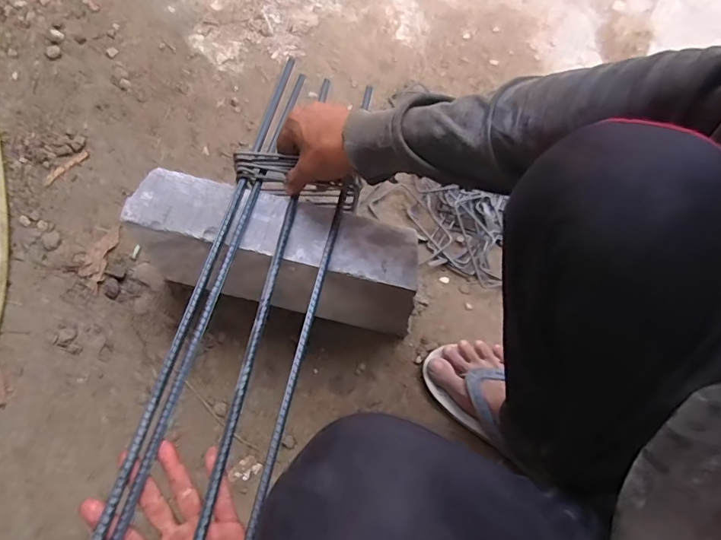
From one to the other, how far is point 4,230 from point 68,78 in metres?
0.353

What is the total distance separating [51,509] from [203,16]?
3.121 feet

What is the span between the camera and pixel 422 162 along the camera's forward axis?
41.9cm

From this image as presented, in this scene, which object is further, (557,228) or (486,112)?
(486,112)

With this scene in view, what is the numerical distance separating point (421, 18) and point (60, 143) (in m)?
0.790

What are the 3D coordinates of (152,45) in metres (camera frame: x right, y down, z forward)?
(-0.429, -0.463, 0.938)

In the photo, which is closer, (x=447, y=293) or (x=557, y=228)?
(x=557, y=228)

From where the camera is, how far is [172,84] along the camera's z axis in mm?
898

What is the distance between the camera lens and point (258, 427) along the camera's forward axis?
0.618 meters

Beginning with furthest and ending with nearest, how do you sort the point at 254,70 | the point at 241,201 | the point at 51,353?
1. the point at 254,70
2. the point at 51,353
3. the point at 241,201

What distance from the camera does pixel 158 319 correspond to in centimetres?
67.1

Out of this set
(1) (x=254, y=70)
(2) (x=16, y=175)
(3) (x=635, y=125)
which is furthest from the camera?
(1) (x=254, y=70)

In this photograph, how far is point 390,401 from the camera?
0.655 metres

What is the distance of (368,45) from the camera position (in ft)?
3.312

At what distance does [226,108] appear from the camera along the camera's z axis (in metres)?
0.881

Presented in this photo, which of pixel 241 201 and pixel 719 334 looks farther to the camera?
pixel 241 201

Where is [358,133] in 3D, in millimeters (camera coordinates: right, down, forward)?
(-3, -124, 426)

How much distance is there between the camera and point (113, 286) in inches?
27.20

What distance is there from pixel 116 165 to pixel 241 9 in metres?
0.470

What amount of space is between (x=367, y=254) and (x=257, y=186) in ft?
0.483

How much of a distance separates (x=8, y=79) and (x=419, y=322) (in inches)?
35.21

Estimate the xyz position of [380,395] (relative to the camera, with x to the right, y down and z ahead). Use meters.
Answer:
(0.026, 0.175, 0.657)

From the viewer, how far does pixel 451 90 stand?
0.980 meters
